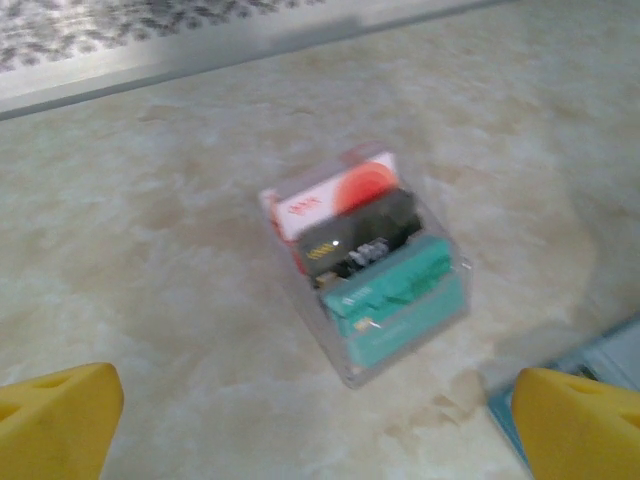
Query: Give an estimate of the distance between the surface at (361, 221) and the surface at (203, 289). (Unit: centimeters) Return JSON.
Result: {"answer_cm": 13.4}
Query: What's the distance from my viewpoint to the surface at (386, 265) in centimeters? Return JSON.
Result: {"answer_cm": 25.0}
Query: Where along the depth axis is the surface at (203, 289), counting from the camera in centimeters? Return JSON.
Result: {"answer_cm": 30.2}
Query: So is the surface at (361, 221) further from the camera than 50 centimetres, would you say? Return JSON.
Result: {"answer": false}
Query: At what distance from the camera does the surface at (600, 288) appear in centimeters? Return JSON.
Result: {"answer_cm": 29.1}
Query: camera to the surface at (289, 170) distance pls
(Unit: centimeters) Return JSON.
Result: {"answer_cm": 36.9}
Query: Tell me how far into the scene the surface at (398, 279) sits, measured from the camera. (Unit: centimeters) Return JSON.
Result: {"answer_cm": 25.0}
